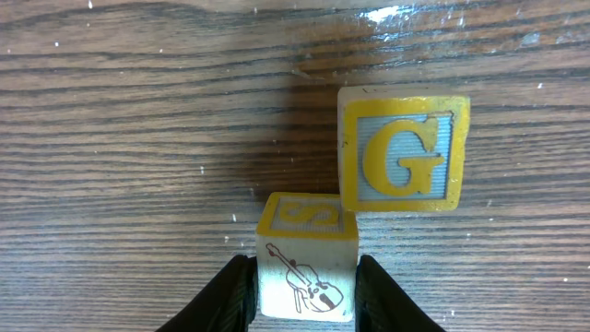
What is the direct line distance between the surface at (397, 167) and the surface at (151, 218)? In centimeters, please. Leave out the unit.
10.0
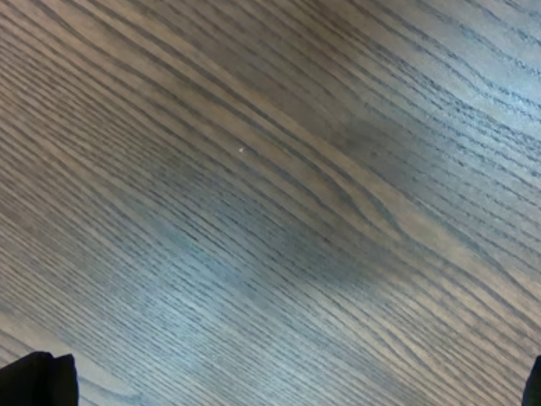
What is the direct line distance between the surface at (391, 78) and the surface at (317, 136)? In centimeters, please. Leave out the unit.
3.5
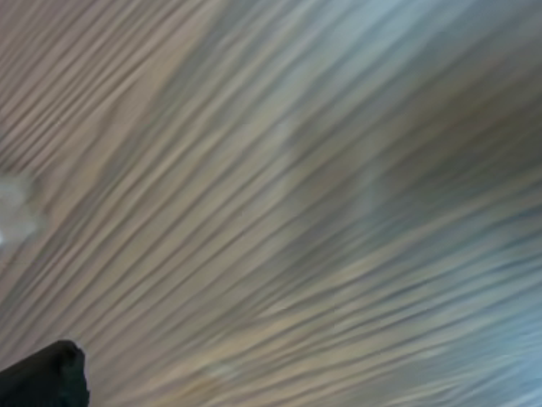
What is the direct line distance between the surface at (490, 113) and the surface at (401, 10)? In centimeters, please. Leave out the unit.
4.9
